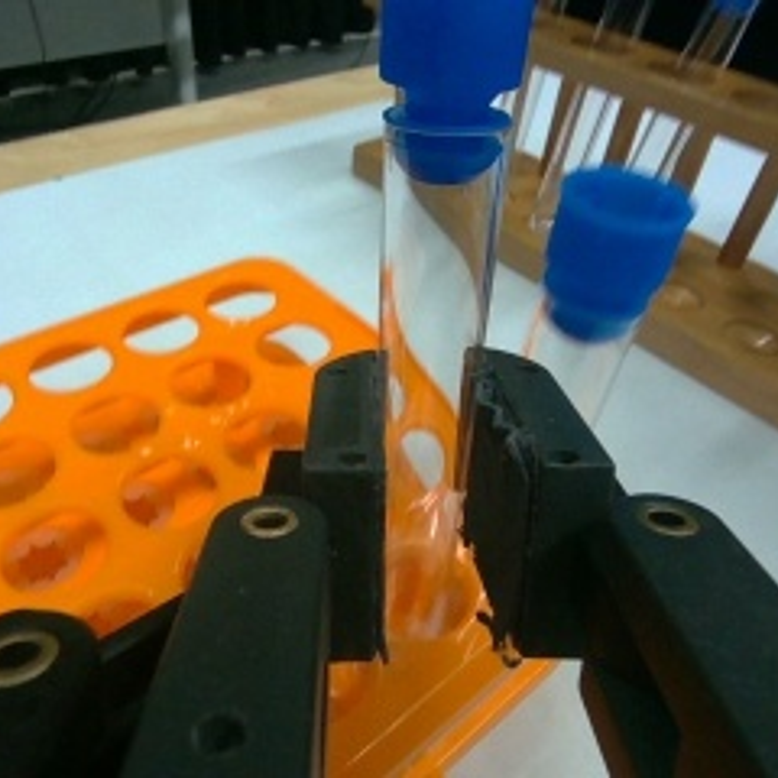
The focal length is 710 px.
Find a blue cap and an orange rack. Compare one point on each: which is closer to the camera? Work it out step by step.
Blue cap: pixel (624, 215), depth ≈ 8.2 cm
Orange rack: pixel (17, 481), depth ≈ 13.6 cm
Compare the depths: 8.2 < 13.6
Answer: blue cap
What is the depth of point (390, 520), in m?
0.088
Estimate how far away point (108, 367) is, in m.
0.166
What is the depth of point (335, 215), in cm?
31.2
